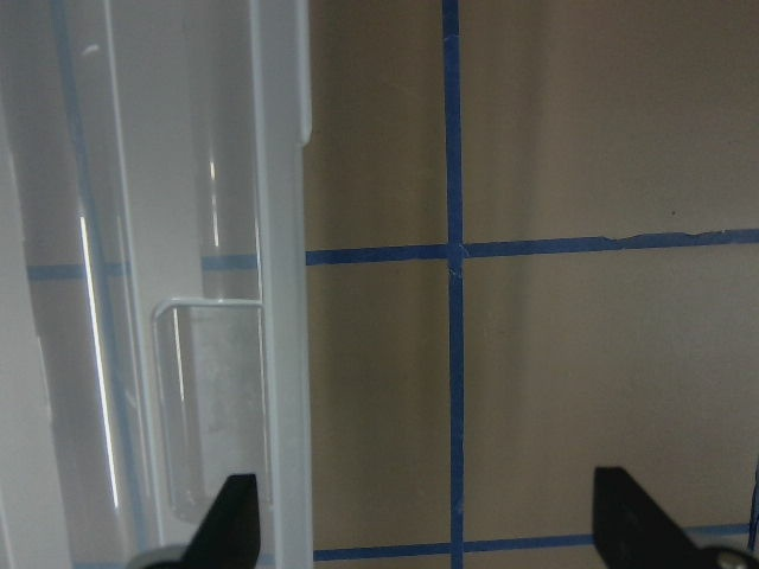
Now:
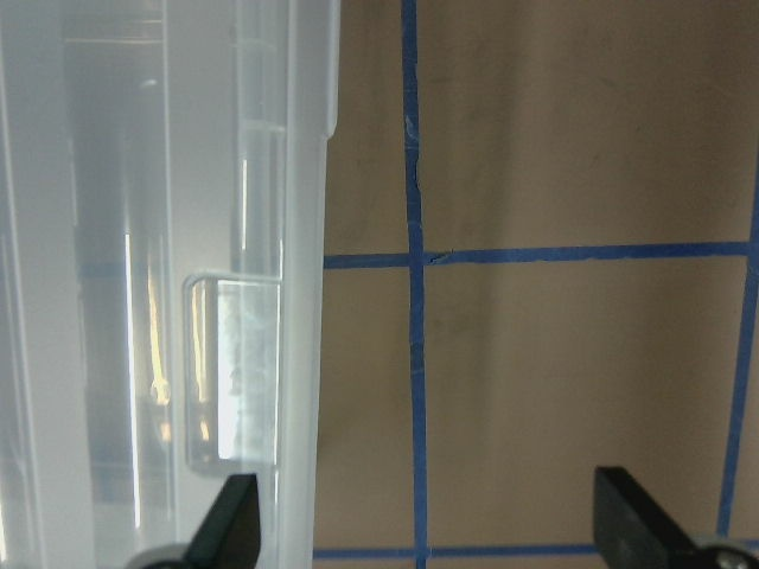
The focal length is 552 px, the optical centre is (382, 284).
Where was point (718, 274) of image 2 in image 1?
[420, 278]
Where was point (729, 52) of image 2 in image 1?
[405, 49]
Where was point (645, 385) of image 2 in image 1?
[361, 391]
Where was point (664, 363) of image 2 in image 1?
[377, 368]
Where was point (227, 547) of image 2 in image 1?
on the gripper
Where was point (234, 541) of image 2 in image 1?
on the gripper
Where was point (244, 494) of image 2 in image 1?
on the gripper
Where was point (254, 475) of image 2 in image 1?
on the gripper
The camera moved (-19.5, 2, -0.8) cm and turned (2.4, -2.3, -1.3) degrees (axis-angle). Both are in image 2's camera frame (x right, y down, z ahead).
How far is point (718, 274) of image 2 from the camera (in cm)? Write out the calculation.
Same point in image 1: (420, 278)
Lens distortion: small
Corrected for the turn = (420, 278) rotated by (-2.4, 2.3, 1.3) degrees = (442, 302)
Disparity in x = 442 - 718 = -276 px
Pixels from centre = 442 - 382 = 60 px
Depth = (focal length * move right - pixels from centre * move ahead) / disparity = (552 * (-19.5) - 60 * (-0.8)) / (-276) = (-10764 - (-48)) / (-276) = -10716 / (-276) = 38.8 cm
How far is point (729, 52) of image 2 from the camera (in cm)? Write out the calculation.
Same point in image 1: (405, 49)
Lens distortion: small
Corrected for the turn = (405, 49) rotated by (-2.4, 2.3, 1.3) degrees = (432, 76)
Disparity in x = 432 - 729 = -297 px
Pixels from centre = 432 - 382 = 50 px
Depth = (focal length * move right - pixels from centre * move ahead) / disparity = (552 * (-19.5) - 50 * (-0.8)) / (-297) = (-10764 - (-40)) / (-297) = -10724 / (-297) = 36.1 cm
